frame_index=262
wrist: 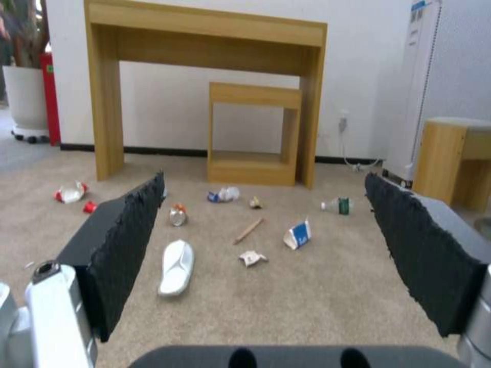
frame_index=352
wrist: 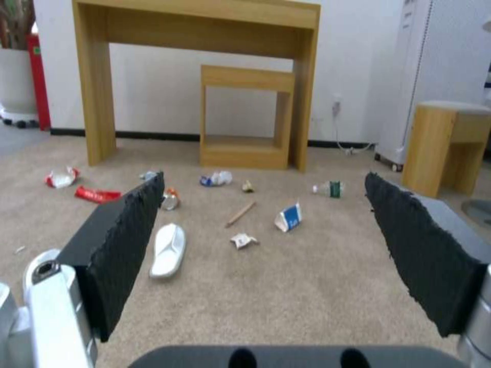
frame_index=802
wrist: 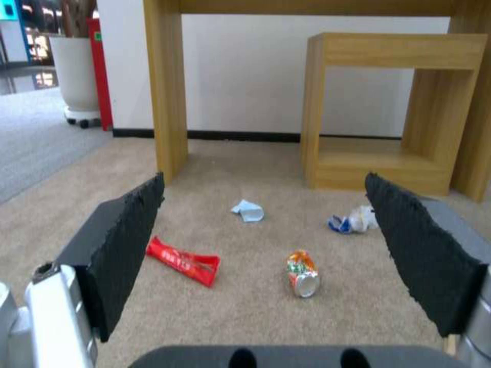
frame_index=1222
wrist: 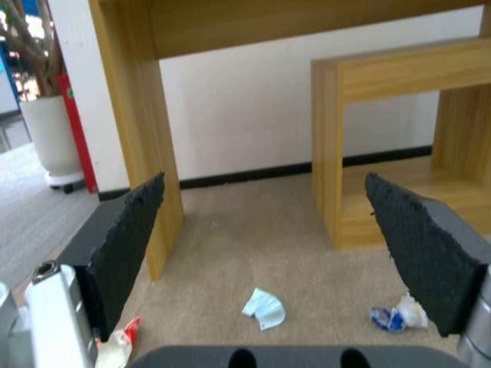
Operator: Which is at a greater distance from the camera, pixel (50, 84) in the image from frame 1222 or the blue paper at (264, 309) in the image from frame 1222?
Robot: pixel (50, 84) in the image from frame 1222
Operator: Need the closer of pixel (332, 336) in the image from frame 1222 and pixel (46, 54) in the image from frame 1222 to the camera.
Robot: pixel (332, 336) in the image from frame 1222
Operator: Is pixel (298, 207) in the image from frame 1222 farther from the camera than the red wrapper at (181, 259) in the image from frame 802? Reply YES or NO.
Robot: YES
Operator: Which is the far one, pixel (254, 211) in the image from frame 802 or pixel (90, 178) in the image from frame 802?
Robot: pixel (90, 178) in the image from frame 802
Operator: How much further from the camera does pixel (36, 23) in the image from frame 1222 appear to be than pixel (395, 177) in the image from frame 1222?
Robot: about 52 cm
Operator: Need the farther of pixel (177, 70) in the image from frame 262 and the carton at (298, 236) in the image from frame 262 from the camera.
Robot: pixel (177, 70) in the image from frame 262
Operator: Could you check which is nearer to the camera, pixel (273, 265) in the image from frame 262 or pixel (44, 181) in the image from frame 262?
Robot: pixel (273, 265) in the image from frame 262
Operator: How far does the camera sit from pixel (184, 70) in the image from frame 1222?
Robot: about 130 cm
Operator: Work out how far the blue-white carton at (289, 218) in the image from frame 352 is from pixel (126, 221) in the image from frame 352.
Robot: about 98 cm
